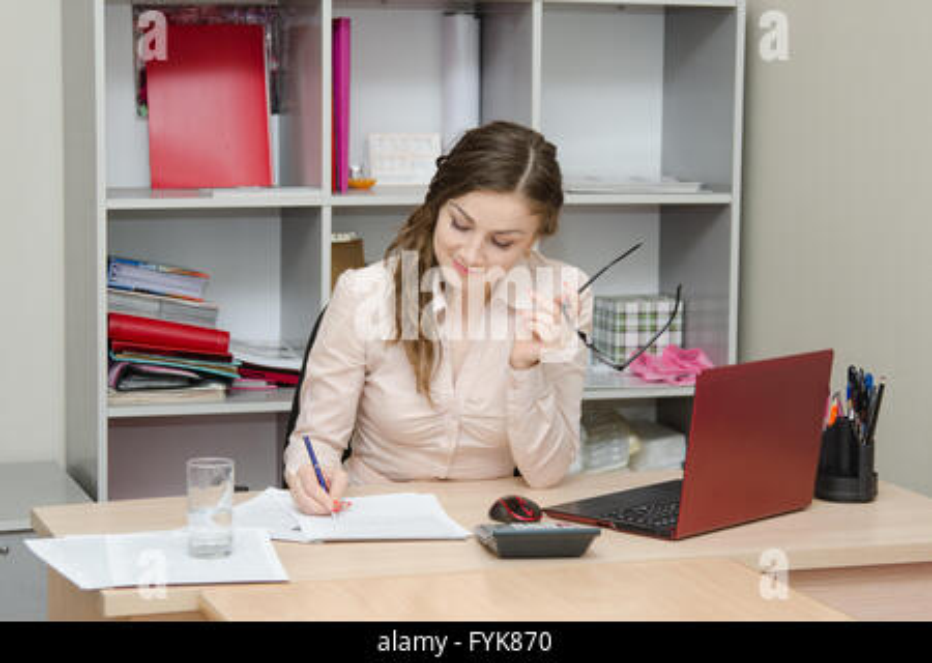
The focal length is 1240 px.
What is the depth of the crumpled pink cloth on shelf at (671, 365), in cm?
312.1
